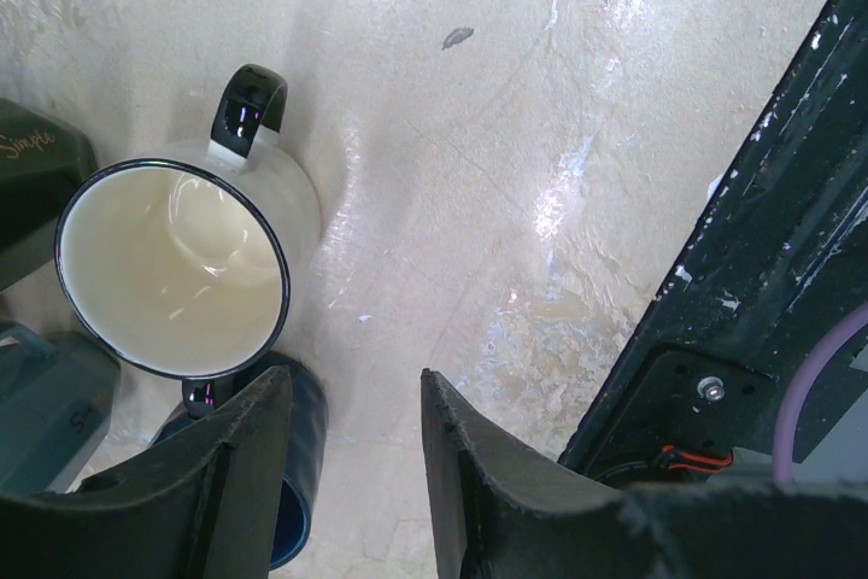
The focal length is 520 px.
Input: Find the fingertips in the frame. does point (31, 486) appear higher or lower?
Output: lower
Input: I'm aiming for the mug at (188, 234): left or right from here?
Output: left
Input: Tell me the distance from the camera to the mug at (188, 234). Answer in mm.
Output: 272 millimetres
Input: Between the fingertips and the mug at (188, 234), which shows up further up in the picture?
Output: the mug at (188, 234)
